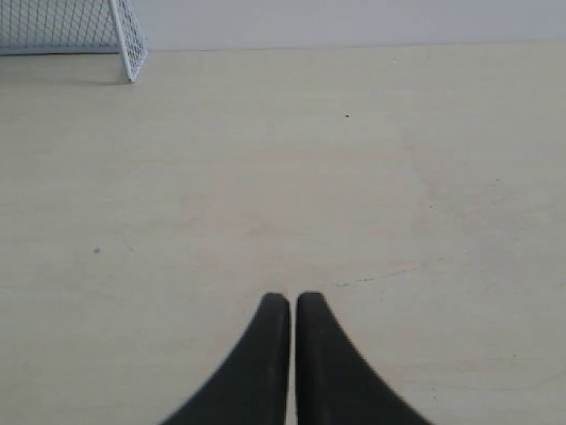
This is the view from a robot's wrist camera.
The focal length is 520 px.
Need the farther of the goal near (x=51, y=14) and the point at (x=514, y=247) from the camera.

the goal near (x=51, y=14)

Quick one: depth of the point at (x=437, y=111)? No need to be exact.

The depth is 521 millimeters.

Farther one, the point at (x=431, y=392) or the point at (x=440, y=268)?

I think the point at (x=440, y=268).

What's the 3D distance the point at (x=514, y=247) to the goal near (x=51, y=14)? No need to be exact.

Around 558 millimeters.

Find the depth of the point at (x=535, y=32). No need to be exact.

It's 623 millimeters away.

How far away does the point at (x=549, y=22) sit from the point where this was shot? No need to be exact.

Somewhere near 615 millimeters.

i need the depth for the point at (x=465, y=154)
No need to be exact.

I'd say 460 millimeters.

